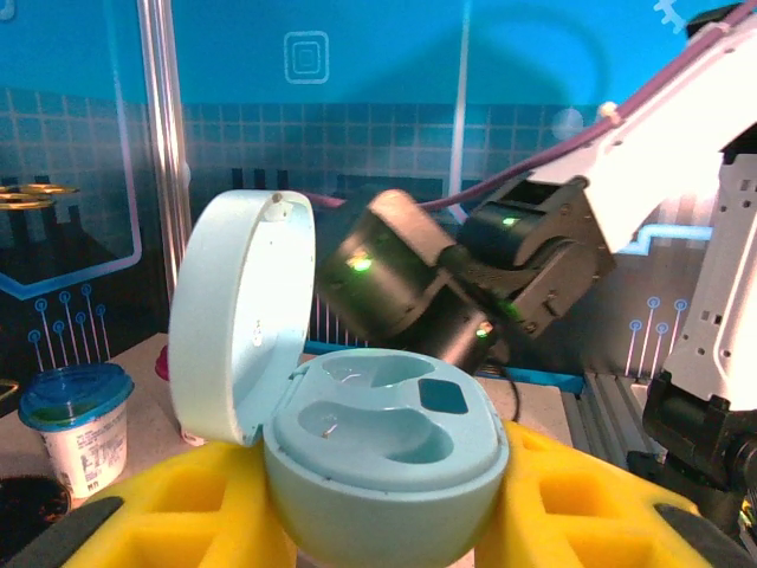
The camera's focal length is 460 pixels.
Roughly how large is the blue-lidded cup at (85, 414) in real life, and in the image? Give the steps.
Actual size ~ 12.5 cm
Opposite edges: (57, 369), (121, 471)
Apparent size = sqrt((121 - 57)**2 + (471 - 369)**2) = 120 px
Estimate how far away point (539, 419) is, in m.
0.61
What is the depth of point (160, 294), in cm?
84.5
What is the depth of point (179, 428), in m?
0.57
